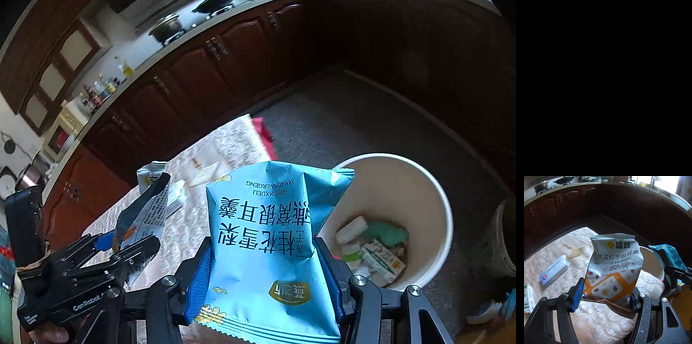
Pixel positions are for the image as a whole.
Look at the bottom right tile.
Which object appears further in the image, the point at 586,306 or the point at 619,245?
the point at 586,306

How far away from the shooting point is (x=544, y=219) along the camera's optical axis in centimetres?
74.5

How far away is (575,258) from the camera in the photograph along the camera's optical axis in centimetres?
27.1

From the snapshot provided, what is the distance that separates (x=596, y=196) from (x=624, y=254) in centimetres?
158.3

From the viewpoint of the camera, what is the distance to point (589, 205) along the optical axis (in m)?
1.203

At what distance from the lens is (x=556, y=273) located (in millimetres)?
213

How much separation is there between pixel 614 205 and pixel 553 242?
1289 mm

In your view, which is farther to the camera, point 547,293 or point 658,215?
point 658,215

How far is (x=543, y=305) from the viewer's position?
0.165 ft

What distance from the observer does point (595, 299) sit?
0.092m

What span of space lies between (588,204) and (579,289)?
1539mm

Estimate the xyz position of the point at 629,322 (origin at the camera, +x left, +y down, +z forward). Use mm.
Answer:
(-51, 142, 135)

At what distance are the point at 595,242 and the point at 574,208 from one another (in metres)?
1.340

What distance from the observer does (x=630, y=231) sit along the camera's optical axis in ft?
4.283

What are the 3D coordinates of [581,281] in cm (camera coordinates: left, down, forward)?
(3.6, 3.0, 10.2)

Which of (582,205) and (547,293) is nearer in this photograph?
(547,293)

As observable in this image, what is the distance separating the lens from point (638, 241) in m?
1.179
